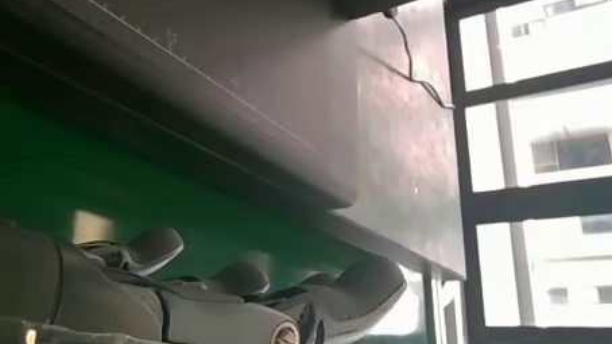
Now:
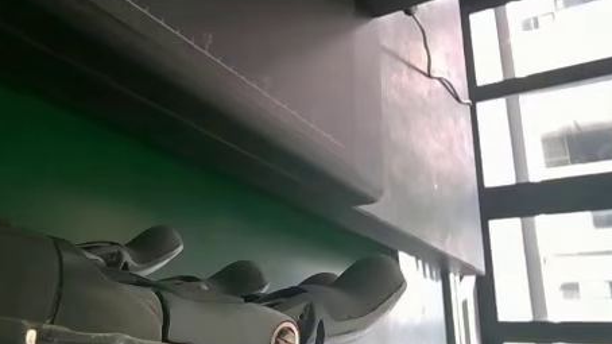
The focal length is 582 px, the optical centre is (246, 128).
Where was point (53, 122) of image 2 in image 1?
[16, 122]
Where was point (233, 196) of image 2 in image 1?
[207, 199]
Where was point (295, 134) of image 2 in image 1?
[267, 137]
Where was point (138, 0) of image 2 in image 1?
out of view
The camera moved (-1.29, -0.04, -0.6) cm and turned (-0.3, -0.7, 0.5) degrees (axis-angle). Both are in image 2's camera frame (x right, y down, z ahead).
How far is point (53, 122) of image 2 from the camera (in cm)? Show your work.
Same point in image 1: (16, 122)
Lens distortion: small
Without the rotation = (16, 122) rotated by (0.3, 0.7, -0.5) degrees = (24, 121)
Shift in x = 24 - 53 = -29 px
Pixels from centre = 24 - 246 = -222 px
Depth = (focal length * move right - pixels from centre * move ahead) / shift = (582 * (-1.29) - (-222) * (-0.6)) / (-29) = (-750.78 - 133.2) / (-29) = -883.98 / (-29) = 30.5 cm
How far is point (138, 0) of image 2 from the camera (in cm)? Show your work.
Same point in image 1: out of view, so can't triangulate
Depth ~ 24.8 cm
